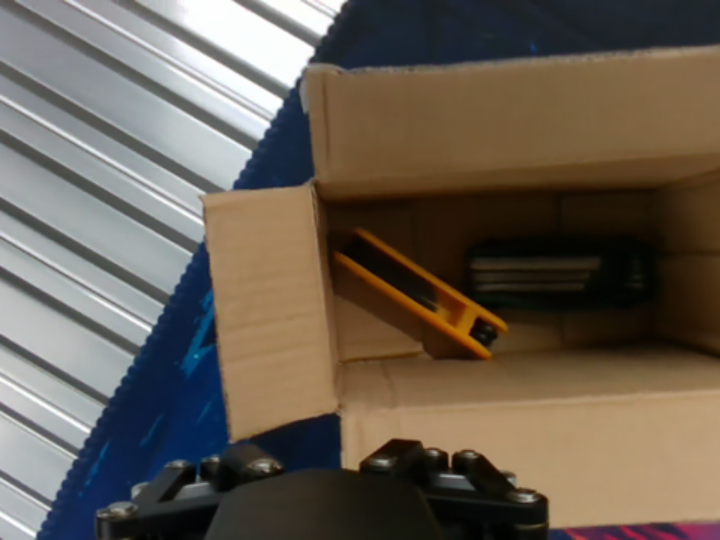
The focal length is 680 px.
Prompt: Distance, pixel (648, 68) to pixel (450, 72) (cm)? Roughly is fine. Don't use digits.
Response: Eight centimetres

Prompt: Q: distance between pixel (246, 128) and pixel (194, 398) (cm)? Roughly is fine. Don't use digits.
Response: Eighteen centimetres

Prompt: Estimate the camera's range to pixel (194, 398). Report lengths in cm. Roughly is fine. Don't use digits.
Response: Forty-four centimetres

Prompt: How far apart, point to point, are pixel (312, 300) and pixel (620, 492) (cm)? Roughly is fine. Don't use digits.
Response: Fifteen centimetres

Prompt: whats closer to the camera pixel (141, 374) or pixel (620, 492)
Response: Pixel (620, 492)

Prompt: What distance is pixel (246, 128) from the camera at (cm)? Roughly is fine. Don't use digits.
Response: Forty-five centimetres

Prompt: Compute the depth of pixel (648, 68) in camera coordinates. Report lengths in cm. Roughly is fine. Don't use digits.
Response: Twenty-eight centimetres

